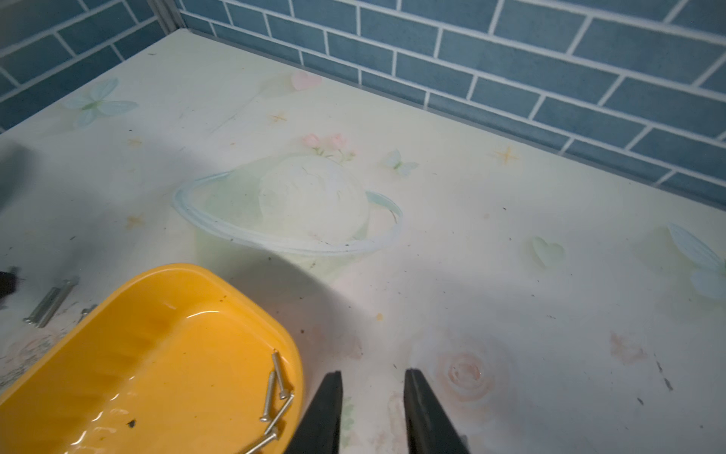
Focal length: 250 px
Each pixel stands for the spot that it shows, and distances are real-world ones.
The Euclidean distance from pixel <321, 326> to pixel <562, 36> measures 40 centimeters.
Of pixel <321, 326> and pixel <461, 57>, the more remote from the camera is pixel <461, 57>.
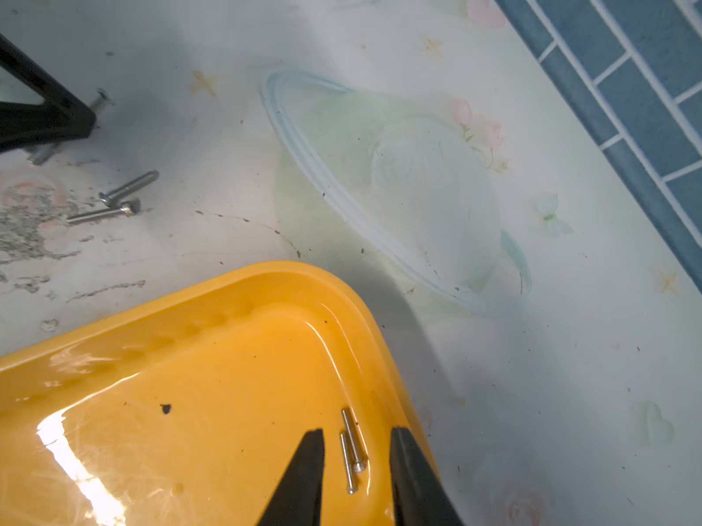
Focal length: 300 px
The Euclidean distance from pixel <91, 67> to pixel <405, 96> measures 25 centimeters.
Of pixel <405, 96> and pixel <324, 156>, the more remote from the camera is pixel <405, 96>.
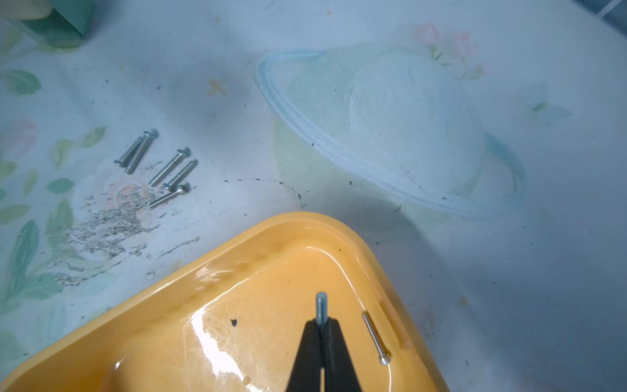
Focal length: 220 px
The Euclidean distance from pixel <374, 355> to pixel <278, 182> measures 16 centimeters.
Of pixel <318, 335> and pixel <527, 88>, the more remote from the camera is pixel <527, 88>.
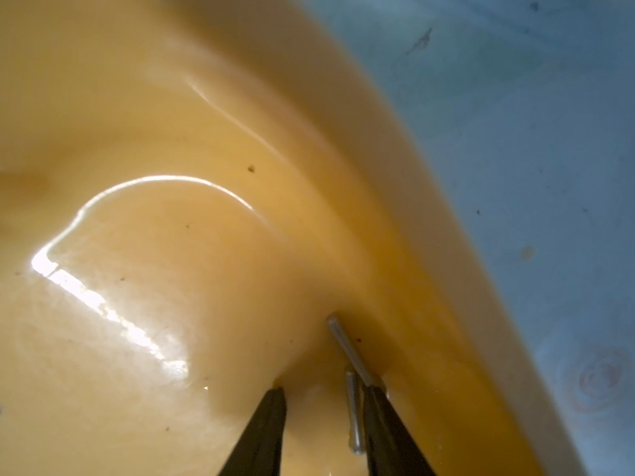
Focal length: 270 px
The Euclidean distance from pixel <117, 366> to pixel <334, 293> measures 7 centimeters.
